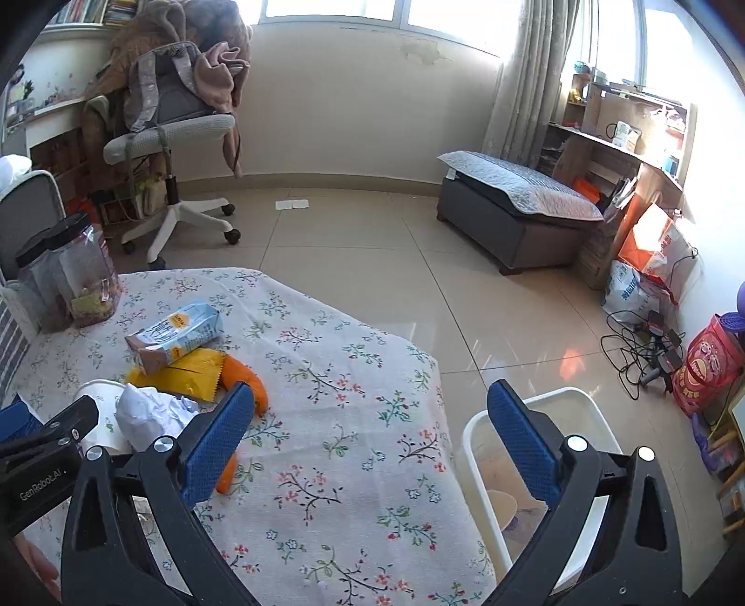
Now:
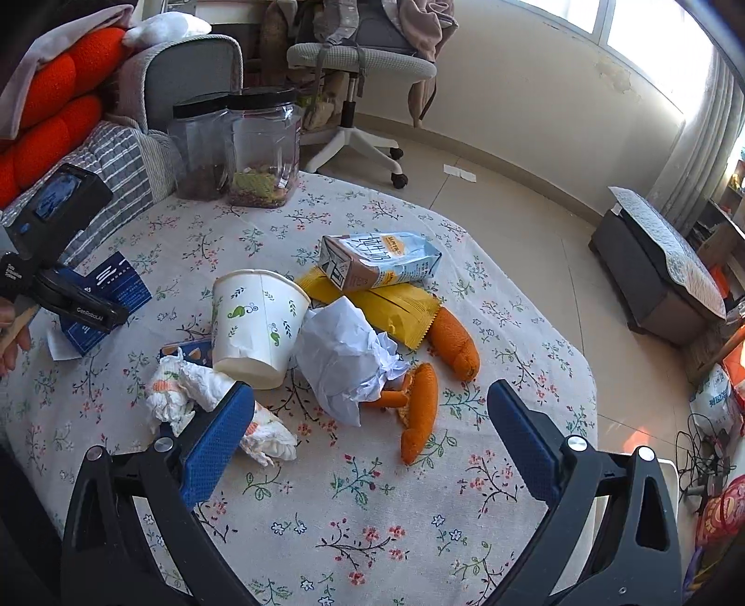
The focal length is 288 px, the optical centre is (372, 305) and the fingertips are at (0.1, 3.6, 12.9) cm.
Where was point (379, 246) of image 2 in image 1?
[168, 327]
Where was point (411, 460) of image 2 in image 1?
[226, 490]
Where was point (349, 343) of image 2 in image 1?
[138, 415]
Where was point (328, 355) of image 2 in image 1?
[132, 428]
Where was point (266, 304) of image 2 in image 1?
[100, 405]
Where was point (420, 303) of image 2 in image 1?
[207, 362]
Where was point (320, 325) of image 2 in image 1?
[121, 409]
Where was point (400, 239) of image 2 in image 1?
[185, 313]
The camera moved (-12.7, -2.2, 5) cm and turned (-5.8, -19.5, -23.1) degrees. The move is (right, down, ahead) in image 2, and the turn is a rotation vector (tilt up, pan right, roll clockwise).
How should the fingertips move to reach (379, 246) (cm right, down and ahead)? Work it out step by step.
Match in image 1: (168, 327)
Lens distortion: too large to triangulate
Depth by eye ≈ 27.8 cm
Right of the camera = (x - centre x) · depth / focal length = (379 - 372) · 27.8 / 288 = 0.7 cm
Down from the camera = (y - centre y) · depth / focal length = (246 - 305) · 27.8 / 288 = -5.7 cm
From the fingertips = (right, down, depth) - fingertips = (0.7, -5.7, 27.8) - (0.1, 3.6, 12.9) = (0.6, -9.3, 14.9) cm
Is that point where the fingertips would close? no
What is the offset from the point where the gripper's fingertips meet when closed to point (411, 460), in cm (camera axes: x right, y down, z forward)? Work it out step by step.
Match in image 1: (226, 490)
Lens distortion: too large to triangulate
Depth by eye ≈ 17.5 cm
Right of the camera ≈ 2.6 cm
Down from the camera ≈ 10.6 cm
From the fingertips = (right, down, depth) - fingertips = (2.6, 10.6, 17.5) - (0.1, 3.6, 12.9) = (2.5, 7.0, 4.6) cm
Is that point where the fingertips would close? no
